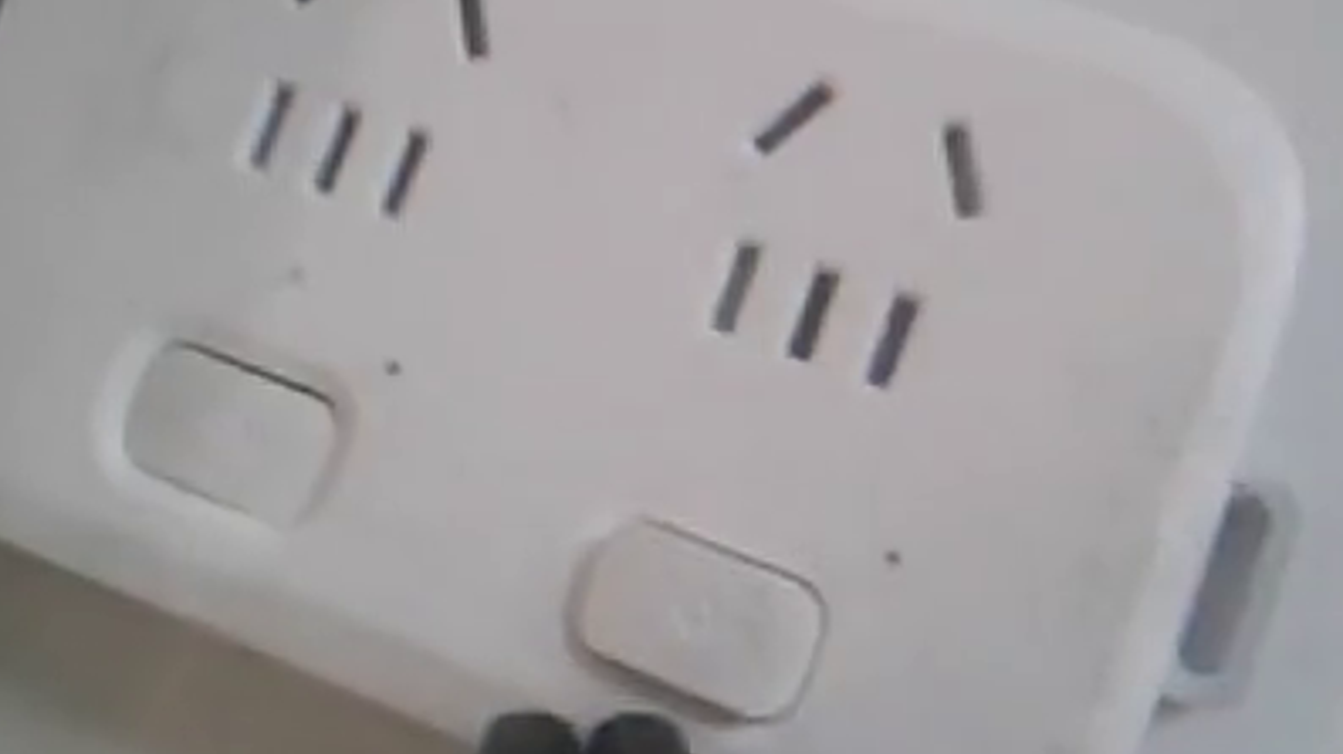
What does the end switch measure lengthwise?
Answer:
about 0.018 metres
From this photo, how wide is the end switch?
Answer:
about 0.011 metres
